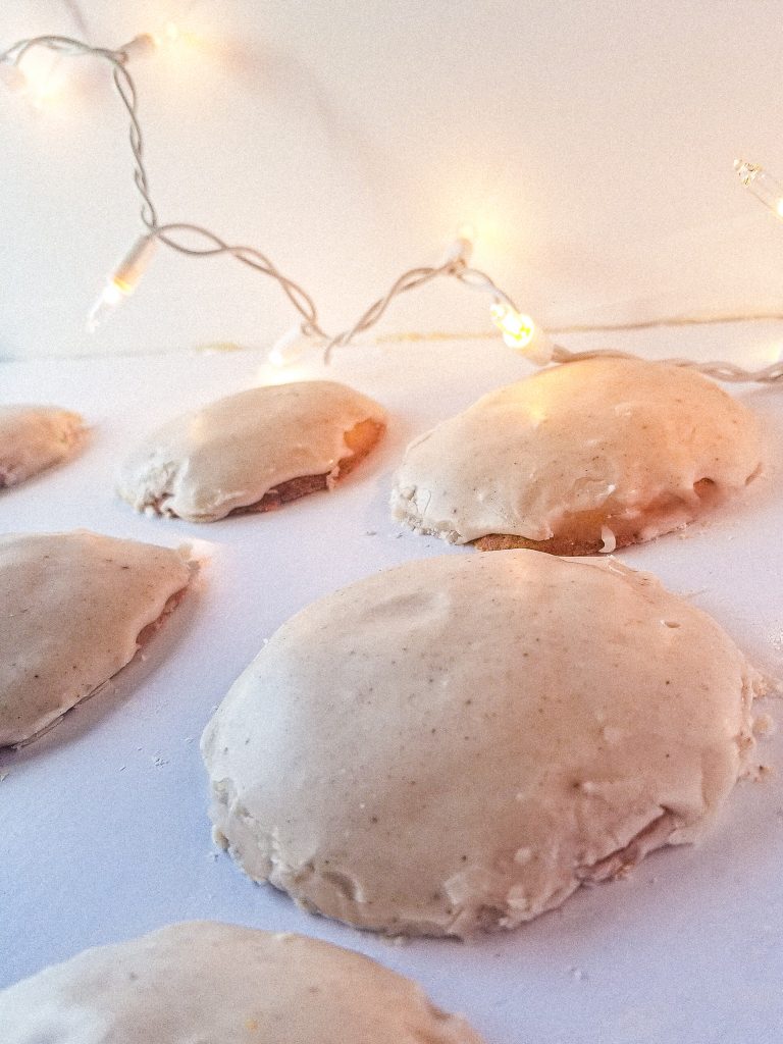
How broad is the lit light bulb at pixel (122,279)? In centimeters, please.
0.8
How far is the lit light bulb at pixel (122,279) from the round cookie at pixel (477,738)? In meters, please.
0.204
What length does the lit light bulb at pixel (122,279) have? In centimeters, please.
3.3
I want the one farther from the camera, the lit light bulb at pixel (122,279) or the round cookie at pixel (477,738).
lit light bulb
